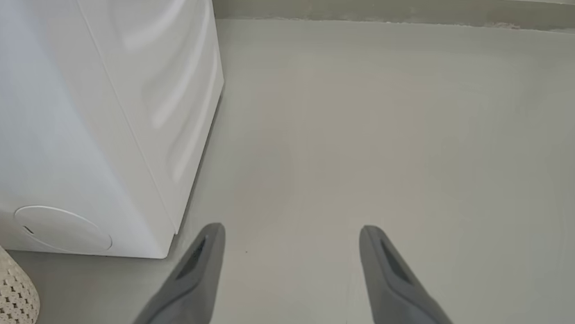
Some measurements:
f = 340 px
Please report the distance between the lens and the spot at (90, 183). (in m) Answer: 0.307 meters
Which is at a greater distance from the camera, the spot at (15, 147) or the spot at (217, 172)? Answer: the spot at (217, 172)
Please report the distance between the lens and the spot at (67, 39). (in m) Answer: 0.226 meters
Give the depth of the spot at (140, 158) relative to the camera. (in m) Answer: 0.334 meters
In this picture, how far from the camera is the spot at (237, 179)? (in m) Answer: 0.526 meters
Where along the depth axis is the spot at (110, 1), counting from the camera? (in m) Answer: 0.270 meters
